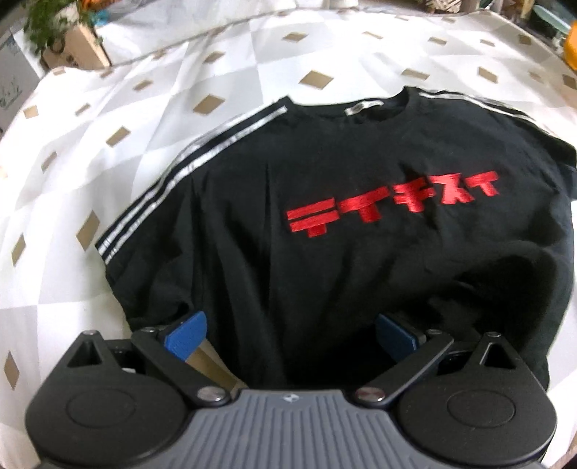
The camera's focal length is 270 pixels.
Of the surface at 459,432 and the surface at 298,84, the one sitting further away is the surface at 298,84.
The distance of the surface at 224,212 from the surface at 72,355 is about 0.183 m.
Measured point to point, the surface at 298,84 and the surface at 167,231 are 0.295 m apart.
In this image, the depth of the surface at 224,212 is roughly 0.236 m.
